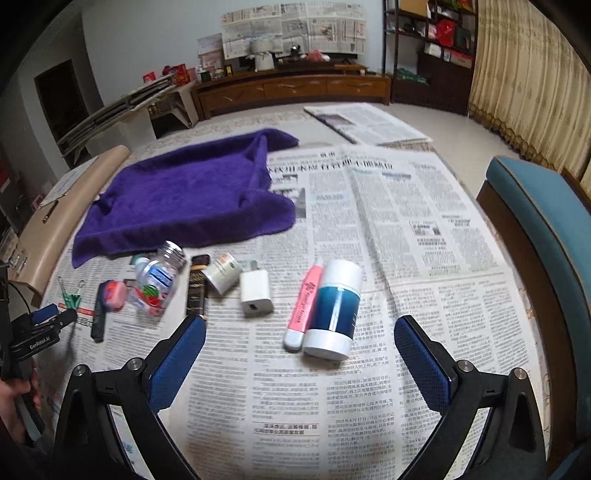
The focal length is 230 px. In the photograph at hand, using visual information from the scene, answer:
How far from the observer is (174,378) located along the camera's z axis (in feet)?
0.231

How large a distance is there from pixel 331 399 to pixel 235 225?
0.624ft

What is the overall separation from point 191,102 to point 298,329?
7.502ft

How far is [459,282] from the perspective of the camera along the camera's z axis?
193 mm

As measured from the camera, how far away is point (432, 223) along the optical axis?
0.245 metres

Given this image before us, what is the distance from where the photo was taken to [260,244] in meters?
0.244

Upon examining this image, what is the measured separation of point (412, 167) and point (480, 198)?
0.581 m

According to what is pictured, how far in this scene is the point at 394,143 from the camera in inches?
14.45

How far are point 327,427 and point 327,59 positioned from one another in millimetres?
2238

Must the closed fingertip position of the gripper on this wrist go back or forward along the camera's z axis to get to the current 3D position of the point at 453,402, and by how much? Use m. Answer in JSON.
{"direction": "back", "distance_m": 0.082}

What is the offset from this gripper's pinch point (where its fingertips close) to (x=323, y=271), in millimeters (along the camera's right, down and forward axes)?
(19, -21, 59)

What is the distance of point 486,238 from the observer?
225 millimetres

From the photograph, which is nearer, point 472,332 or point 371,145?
point 472,332

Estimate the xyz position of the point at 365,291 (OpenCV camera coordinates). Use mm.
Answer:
(60, 36, 203)

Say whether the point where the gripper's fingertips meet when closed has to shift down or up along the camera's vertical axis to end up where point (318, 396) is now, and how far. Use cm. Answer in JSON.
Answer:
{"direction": "down", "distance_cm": 7.4}

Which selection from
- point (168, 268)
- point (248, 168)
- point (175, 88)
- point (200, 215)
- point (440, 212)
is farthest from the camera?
point (175, 88)

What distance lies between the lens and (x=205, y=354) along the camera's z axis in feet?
0.571

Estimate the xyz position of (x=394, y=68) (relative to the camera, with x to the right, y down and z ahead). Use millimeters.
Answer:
(906, -1767, 1511)

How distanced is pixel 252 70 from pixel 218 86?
0.346 meters

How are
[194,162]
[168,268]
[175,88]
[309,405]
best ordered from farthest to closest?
[175,88], [194,162], [168,268], [309,405]

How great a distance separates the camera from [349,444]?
0.122m

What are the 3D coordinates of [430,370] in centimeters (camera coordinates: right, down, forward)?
(5.0, 4.5, 6.8)

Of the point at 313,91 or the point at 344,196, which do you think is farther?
the point at 313,91

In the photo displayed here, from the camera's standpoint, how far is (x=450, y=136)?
53.93 inches

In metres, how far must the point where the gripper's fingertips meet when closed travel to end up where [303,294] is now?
0.064

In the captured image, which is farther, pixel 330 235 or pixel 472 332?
pixel 330 235

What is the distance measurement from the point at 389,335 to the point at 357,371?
4.1 cm
